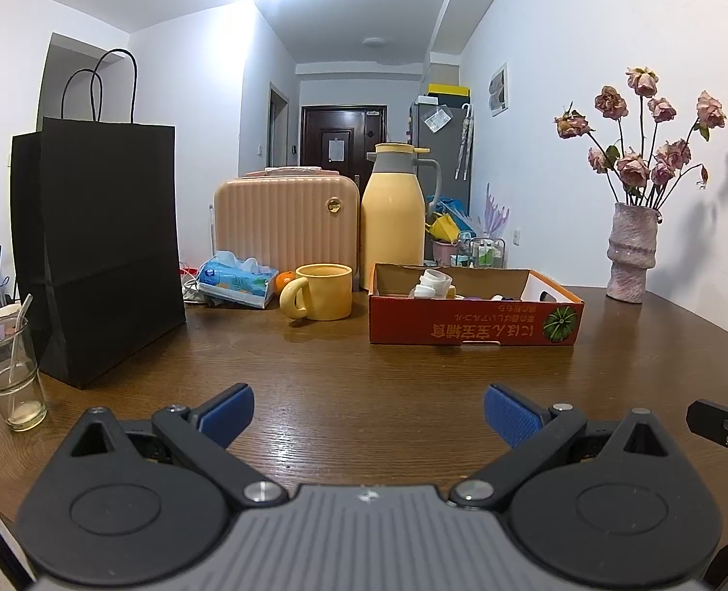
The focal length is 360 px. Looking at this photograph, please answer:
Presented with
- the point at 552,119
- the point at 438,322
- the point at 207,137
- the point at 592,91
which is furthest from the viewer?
the point at 207,137

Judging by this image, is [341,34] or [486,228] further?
[341,34]

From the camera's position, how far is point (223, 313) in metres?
0.615

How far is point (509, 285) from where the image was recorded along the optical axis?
70.3 centimetres

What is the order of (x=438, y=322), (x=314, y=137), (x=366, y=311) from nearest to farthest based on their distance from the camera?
(x=438, y=322), (x=366, y=311), (x=314, y=137)

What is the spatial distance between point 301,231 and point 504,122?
2.102 m

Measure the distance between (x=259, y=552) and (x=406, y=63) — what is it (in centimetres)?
506.9

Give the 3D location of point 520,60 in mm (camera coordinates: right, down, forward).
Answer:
(959, -1451, 1733)

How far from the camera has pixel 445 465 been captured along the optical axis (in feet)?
0.902

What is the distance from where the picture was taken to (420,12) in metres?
2.591

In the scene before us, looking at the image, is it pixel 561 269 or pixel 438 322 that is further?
pixel 561 269

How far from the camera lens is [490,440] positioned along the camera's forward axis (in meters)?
0.303

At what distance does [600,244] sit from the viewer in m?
1.177

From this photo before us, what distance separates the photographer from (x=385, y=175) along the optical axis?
0.715 metres

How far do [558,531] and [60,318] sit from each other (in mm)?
459

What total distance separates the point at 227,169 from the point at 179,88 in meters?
0.956

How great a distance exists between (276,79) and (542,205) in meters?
3.219

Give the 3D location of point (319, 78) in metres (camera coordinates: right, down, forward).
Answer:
(-0.630, -3.015, 4.367)

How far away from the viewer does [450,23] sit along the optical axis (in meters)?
2.559

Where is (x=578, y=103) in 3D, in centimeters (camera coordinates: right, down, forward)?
(93.0, -84.3, 121.4)

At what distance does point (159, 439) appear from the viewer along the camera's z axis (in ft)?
0.259

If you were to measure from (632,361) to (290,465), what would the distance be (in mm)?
498
